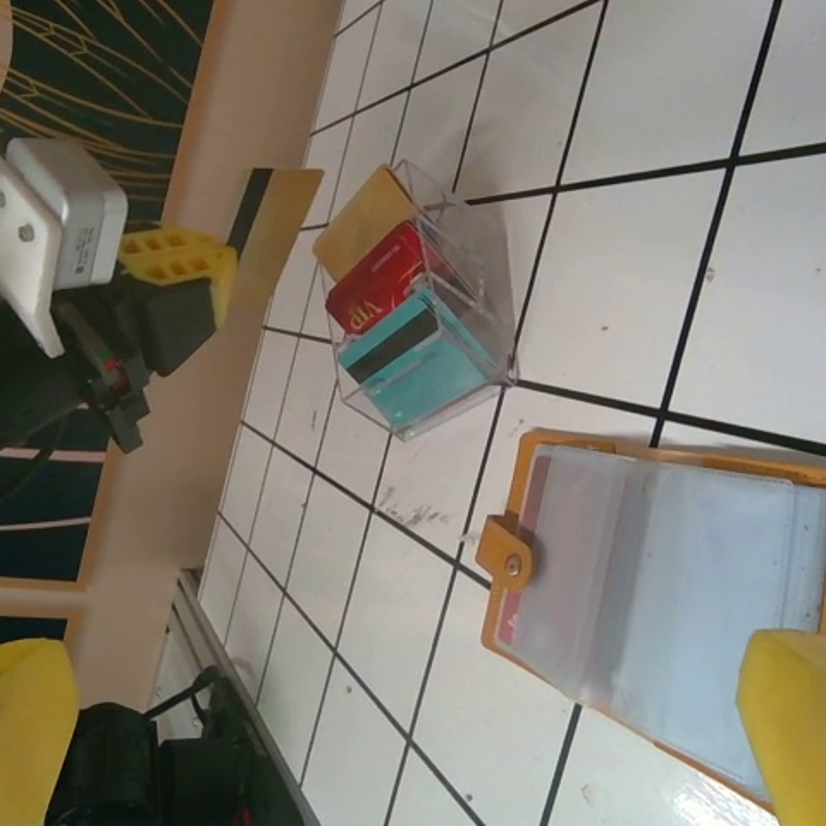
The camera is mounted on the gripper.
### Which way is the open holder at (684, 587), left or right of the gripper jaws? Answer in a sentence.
In this image, the open holder at (684, 587) sits on the gripper's right.

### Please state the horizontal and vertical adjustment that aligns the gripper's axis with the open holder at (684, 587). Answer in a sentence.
In the end effector's frame, pointing the fingers straight at the open holder at (684, 587) calls for a shift of 97 mm right and 81 mm down.

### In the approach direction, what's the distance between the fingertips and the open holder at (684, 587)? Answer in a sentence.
The axial distance from the jaws to the open holder at (684, 587) is 113 mm.

